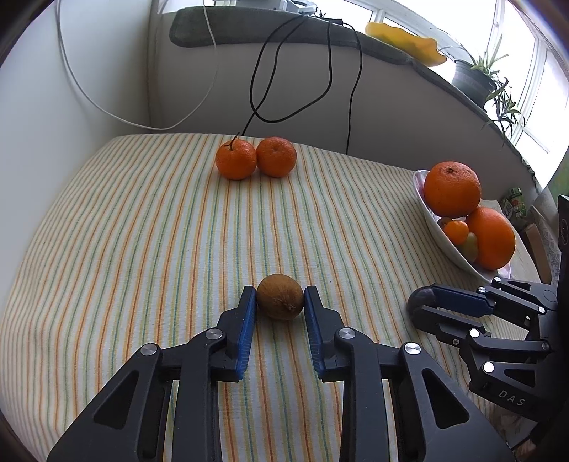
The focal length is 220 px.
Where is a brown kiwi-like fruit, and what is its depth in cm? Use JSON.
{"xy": [279, 294], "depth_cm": 10.8}
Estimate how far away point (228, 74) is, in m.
0.29
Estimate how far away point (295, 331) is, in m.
0.11
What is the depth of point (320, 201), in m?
0.19
